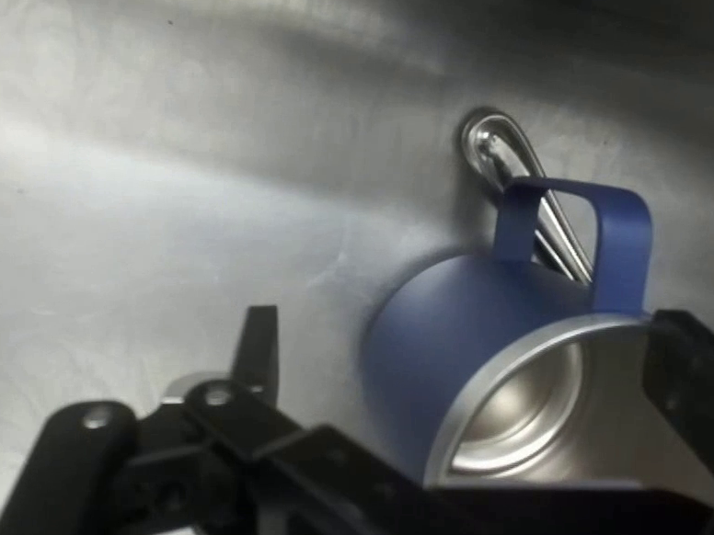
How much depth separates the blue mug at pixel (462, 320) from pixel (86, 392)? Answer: It's 4.2 centimetres farther away.
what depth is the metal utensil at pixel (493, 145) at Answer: The camera is 23.4 centimetres from the metal utensil at pixel (493, 145).
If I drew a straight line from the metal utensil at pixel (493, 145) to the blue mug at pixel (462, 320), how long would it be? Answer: Somewhere around 7.1 centimetres.
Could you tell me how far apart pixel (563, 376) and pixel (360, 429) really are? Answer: Somewhere around 7.9 centimetres.
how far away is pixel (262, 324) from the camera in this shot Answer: Depth: 14.4 centimetres.
